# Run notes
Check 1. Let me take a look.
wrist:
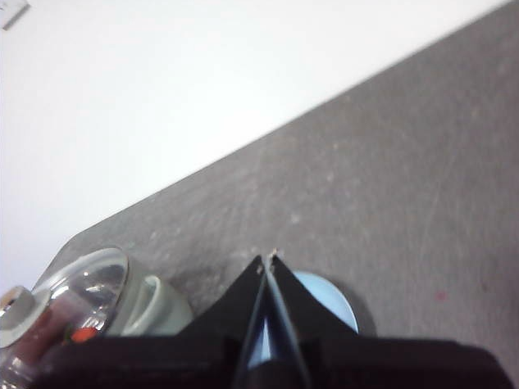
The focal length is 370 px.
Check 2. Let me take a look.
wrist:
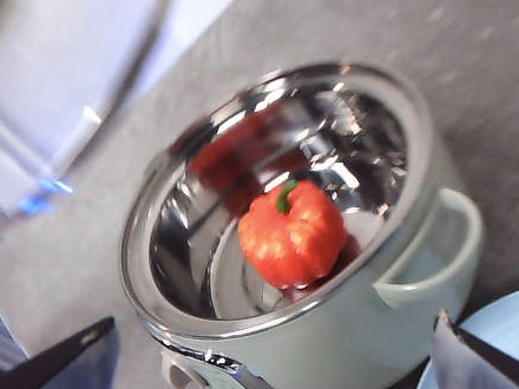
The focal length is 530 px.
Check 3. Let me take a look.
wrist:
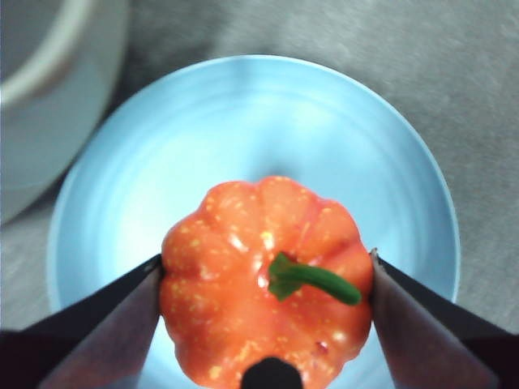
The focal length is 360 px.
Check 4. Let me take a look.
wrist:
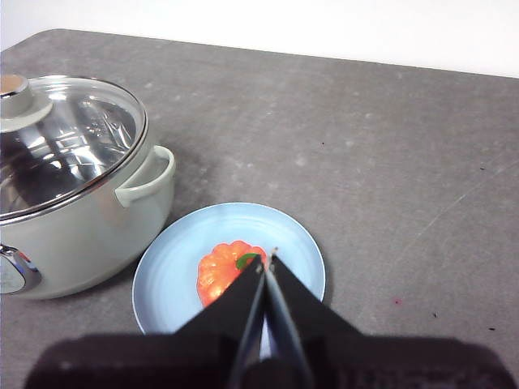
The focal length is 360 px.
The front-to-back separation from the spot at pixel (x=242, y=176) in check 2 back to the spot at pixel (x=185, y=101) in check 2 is thirty-three centimetres.
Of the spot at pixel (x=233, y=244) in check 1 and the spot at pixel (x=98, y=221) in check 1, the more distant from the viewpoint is the spot at pixel (x=98, y=221) in check 1.
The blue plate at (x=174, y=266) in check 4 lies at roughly forty-two centimetres from the camera.
